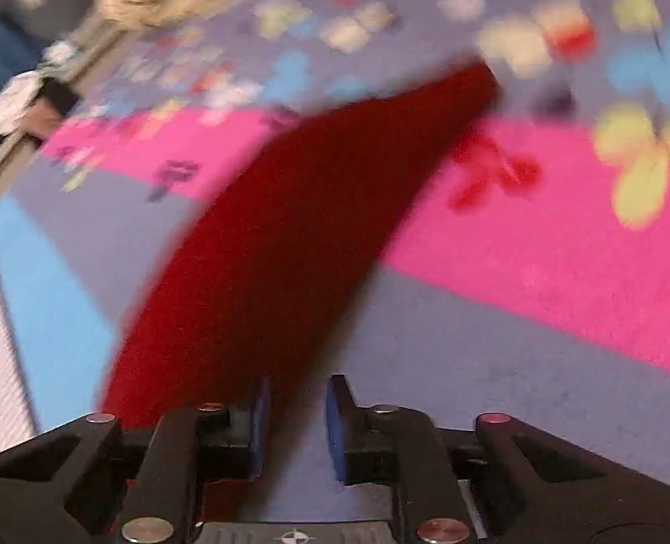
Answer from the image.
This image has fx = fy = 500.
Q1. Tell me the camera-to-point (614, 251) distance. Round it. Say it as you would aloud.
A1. Seventeen centimetres

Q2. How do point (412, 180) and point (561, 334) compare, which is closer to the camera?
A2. Point (561, 334)

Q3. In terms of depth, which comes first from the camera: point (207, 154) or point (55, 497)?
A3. Point (55, 497)

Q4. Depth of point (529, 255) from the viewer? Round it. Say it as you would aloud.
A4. Nineteen centimetres

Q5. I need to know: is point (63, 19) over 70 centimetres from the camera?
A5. Yes

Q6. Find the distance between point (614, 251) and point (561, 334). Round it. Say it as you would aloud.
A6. Four centimetres

